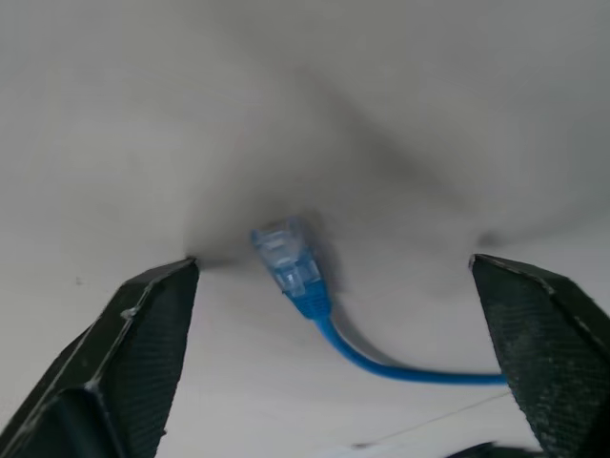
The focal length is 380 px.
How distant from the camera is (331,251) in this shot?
10.1cm

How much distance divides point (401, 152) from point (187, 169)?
0.153 feet

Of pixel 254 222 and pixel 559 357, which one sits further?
pixel 254 222

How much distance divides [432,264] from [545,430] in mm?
47

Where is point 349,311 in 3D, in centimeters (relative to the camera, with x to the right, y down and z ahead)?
(1.6, 2.6, 12.0)

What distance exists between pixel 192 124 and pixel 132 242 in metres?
0.036

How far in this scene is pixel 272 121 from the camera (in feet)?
0.245

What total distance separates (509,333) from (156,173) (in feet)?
0.281

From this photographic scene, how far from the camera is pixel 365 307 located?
119 mm

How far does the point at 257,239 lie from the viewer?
0.095 metres

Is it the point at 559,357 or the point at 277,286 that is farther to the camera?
the point at 277,286

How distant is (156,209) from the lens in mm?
87

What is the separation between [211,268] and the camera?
0.100 meters

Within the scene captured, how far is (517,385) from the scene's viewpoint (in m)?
0.081

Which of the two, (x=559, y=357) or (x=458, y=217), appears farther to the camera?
(x=458, y=217)

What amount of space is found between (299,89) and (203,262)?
5.2cm

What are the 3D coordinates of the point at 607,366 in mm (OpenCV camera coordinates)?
(48, 21, 58)

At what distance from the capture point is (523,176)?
8.9cm

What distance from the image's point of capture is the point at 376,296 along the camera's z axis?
116 mm

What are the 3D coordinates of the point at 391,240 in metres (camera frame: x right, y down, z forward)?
(0.024, 0.003, 0.100)

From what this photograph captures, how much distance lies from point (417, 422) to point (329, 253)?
17.2cm
